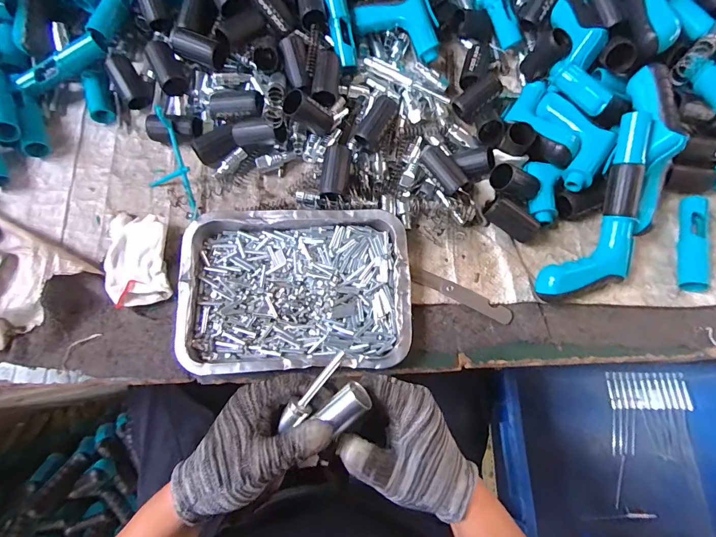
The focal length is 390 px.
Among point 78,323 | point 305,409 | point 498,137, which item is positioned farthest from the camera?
point 498,137

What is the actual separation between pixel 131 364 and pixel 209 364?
0.101 meters

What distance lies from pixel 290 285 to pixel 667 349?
17.88 inches

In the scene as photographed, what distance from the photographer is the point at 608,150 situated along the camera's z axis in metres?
0.471

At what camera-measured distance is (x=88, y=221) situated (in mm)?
495

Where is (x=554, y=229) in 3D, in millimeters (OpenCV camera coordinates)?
(253, -50, 503)

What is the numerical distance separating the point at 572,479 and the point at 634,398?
0.659 ft

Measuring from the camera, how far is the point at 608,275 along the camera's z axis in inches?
18.13

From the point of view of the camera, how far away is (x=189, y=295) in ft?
1.443

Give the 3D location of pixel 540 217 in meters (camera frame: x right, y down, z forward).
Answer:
(0.227, -0.064, 0.486)

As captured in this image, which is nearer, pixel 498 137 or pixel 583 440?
pixel 498 137

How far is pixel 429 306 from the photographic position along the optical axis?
46.6cm

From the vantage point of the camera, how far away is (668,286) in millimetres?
482

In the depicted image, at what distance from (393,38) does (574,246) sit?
1.295 ft

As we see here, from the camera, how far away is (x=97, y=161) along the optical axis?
1.692 ft

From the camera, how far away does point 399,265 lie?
460 millimetres

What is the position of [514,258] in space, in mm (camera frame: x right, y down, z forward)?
(193, -12, 482)

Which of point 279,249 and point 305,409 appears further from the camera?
point 279,249

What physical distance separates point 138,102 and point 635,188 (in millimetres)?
641

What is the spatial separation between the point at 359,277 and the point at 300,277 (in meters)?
0.070

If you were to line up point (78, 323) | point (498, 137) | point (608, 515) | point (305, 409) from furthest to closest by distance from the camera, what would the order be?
point (608, 515)
point (498, 137)
point (78, 323)
point (305, 409)

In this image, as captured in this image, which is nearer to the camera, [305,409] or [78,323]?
[305,409]

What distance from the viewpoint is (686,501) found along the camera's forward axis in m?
0.677
